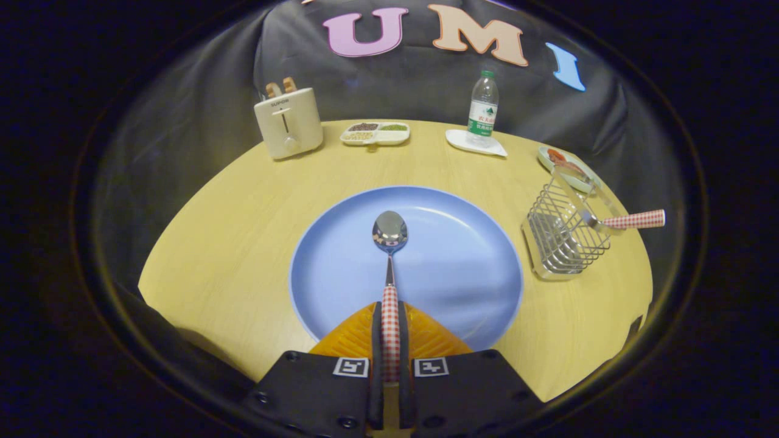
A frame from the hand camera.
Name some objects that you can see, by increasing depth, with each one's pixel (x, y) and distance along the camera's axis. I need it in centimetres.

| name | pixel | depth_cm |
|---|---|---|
| blue round plate | [456, 265] | 18.5 |
| white toaster | [289, 124] | 30.8 |
| plastic water bottle | [484, 100] | 31.1 |
| white divided plate | [379, 137] | 39.3 |

